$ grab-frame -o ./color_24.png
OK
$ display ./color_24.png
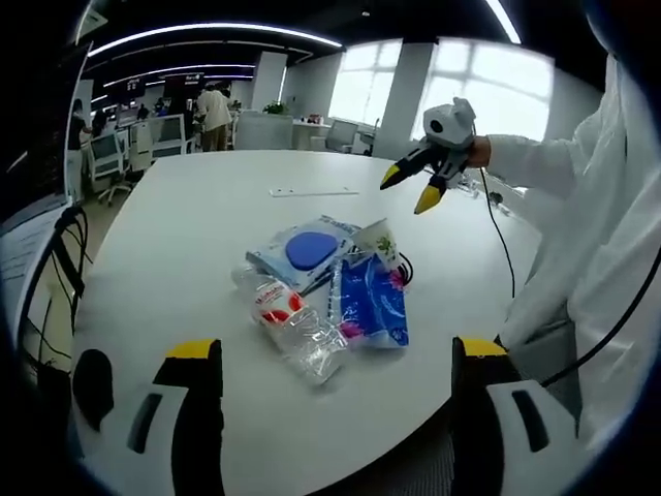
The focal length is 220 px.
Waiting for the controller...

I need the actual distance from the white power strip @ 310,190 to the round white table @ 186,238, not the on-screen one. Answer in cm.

The 3D distance between the white power strip @ 310,190 and the round white table @ 186,238 comes to 39.0 centimetres.

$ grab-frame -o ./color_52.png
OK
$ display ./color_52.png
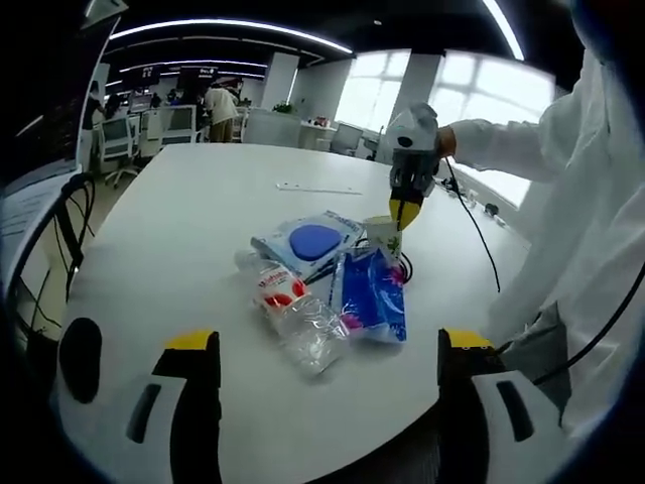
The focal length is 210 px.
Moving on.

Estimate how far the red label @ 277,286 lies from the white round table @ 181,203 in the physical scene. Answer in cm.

The Euclidean distance from the white round table @ 181,203 to the red label @ 277,286 measures 34.2 centimetres.

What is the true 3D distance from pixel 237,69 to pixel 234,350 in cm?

Measured point to point, pixel 237,69 and pixel 234,350 are 659.0 centimetres apart.

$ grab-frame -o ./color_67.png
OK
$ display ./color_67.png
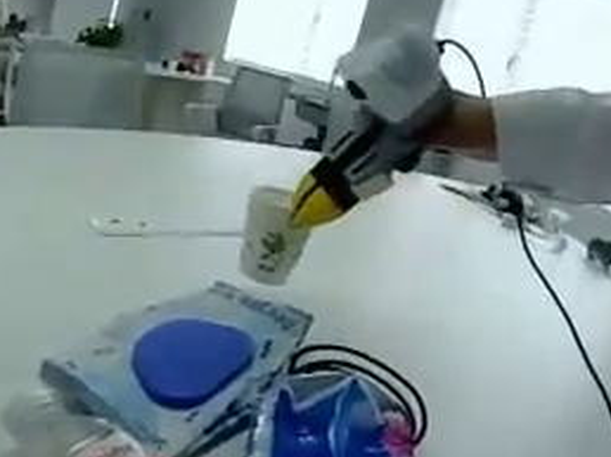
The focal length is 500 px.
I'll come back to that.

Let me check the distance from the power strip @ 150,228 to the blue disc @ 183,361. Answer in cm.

The power strip @ 150,228 and the blue disc @ 183,361 sit about 28.9 centimetres from each other.

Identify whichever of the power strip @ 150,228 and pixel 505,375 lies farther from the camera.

Between the power strip @ 150,228 and pixel 505,375, the one lying at greater depth is the power strip @ 150,228.

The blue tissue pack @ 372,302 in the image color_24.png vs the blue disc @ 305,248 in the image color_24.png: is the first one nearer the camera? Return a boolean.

true

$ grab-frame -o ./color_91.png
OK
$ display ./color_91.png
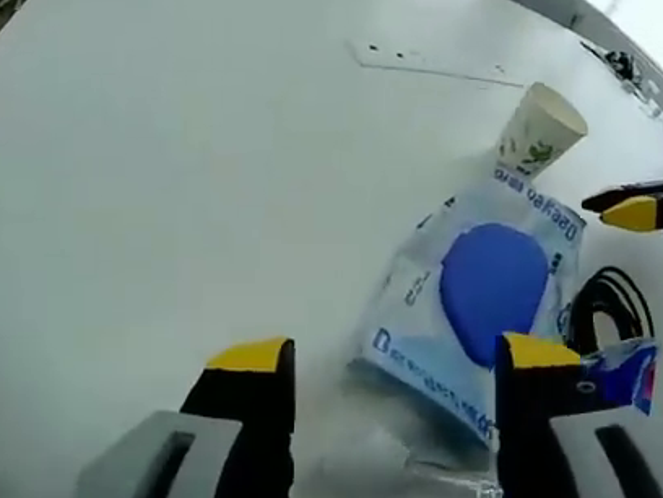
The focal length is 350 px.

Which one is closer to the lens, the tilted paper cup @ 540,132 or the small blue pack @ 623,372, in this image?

Of the small blue pack @ 623,372 and the tilted paper cup @ 540,132, the one nearer the lens is the small blue pack.

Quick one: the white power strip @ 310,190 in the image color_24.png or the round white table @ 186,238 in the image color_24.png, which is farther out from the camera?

From the camera's viewpoint, the farther of the round white table @ 186,238 in the image color_24.png and the white power strip @ 310,190 in the image color_24.png is the white power strip.

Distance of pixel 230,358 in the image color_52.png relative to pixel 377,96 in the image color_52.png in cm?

Taking depth into account, pixel 377,96 in the image color_52.png and pixel 230,358 in the image color_52.png are 423.1 centimetres apart.

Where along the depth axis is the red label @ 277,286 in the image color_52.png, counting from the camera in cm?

The distance from the camera to the red label @ 277,286 in the image color_52.png is 21.2 centimetres.

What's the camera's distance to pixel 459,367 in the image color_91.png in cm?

The photo places pixel 459,367 in the image color_91.png at a depth of 16.8 centimetres.

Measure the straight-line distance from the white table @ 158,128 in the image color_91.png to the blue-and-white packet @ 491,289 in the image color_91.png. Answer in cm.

distance from the white table @ 158,128 in the image color_91.png to the blue-and-white packet @ 491,289 in the image color_91.png is roughly 24.4 centimetres

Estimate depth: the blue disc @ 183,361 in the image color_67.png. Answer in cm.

In camera coordinates, the blue disc @ 183,361 in the image color_67.png has a depth of 33.8 centimetres.

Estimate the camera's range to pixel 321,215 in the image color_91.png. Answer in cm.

The z-distance from the camera to pixel 321,215 in the image color_91.png is 21.1 centimetres.

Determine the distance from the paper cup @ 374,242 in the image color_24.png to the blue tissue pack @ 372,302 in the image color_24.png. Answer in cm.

The estimated distance from the blue tissue pack @ 372,302 in the image color_24.png to the paper cup @ 374,242 in the image color_24.png is 10.7 centimetres.

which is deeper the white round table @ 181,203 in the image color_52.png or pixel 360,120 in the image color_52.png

Of the two, the white round table @ 181,203 in the image color_52.png and pixel 360,120 in the image color_52.png, the farther is pixel 360,120 in the image color_52.png.

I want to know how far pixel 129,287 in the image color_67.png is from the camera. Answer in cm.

The range from the camera to pixel 129,287 in the image color_67.png is 44.4 centimetres.

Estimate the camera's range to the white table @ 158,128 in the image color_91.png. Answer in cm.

The depth at the white table @ 158,128 in the image color_91.png is 20.7 centimetres.

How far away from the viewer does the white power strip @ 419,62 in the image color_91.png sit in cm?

The white power strip @ 419,62 in the image color_91.png is at a depth of 34.8 centimetres.

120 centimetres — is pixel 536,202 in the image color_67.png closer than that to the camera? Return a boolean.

false

